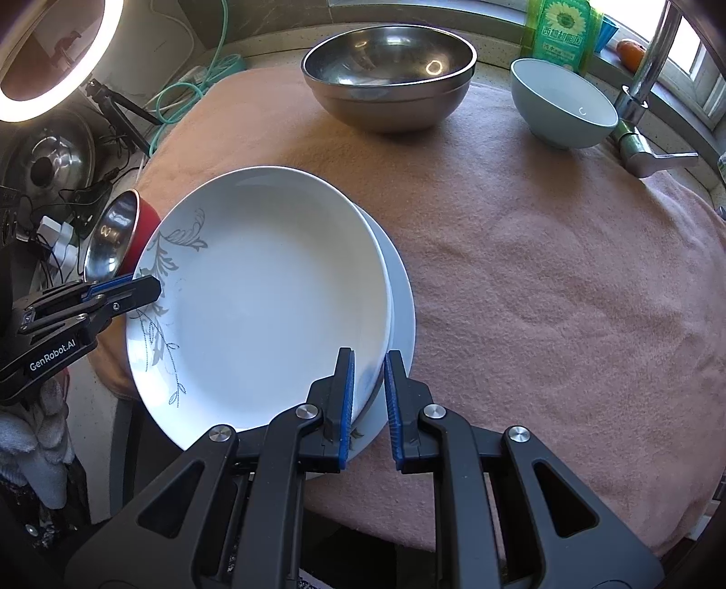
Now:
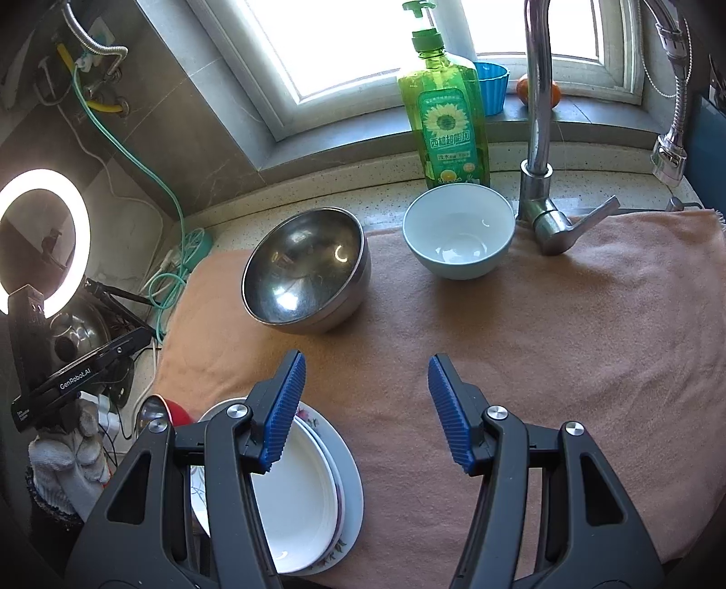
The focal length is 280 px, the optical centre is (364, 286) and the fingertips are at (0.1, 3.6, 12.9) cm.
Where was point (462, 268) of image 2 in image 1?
[569, 120]
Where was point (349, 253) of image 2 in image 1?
[444, 69]
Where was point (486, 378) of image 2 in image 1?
[571, 247]
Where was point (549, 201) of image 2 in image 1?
[637, 129]
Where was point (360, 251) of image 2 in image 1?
[463, 68]
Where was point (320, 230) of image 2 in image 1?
[418, 43]
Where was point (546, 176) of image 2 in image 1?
[643, 105]
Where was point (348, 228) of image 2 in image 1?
[448, 50]
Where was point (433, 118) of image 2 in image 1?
[555, 11]
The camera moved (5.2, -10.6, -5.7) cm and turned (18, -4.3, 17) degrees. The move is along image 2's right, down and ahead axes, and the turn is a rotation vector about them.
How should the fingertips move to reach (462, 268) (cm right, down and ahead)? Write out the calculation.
Same point in image 1: (569, 120)
Lens distortion: too large to triangulate
Estimated depth ≈ 22.7 cm
Right of the camera ≈ 8.3 cm
Down from the camera ≈ -1.5 cm
From the fingertips = (right, down, depth) - fingertips = (8.3, -1.5, 22.7) - (0.1, 3.6, 12.9) = (8.2, -5.1, 9.8) cm
Between the fingers? no
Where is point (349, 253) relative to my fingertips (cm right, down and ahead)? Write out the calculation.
Same point in image 1: (444, 69)
Lens distortion: too large to triangulate
Estimated depth ≈ 28.3 cm
Right of the camera = (x - centre x) · depth / focal length = (349 - 364) · 28.3 / 280 = -1.5 cm
Down from the camera = (y - centre y) · depth / focal length = (253 - 286) · 28.3 / 280 = -3.3 cm
From the fingertips = (right, down, depth) - fingertips = (-1.5, -3.3, 28.3) - (0.1, 3.6, 12.9) = (-1.6, -6.9, 15.4) cm
Between the fingers? no
